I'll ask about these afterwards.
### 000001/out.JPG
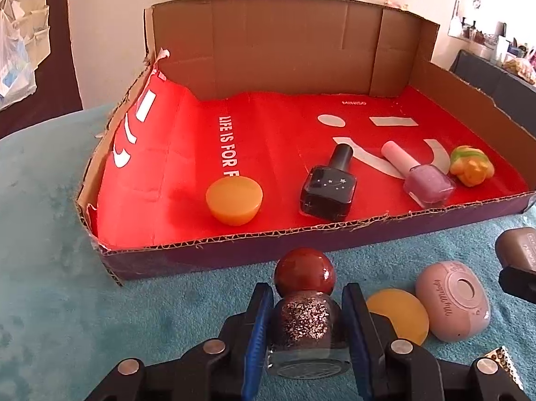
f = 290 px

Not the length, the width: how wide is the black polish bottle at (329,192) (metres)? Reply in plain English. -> The black polish bottle at (329,192) measures 0.033 m across.
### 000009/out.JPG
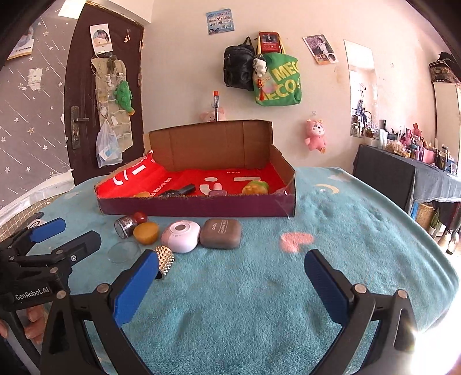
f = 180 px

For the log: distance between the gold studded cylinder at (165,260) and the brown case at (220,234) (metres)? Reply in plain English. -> Going straight from the gold studded cylinder at (165,260) to the brown case at (220,234) covers 0.071 m.
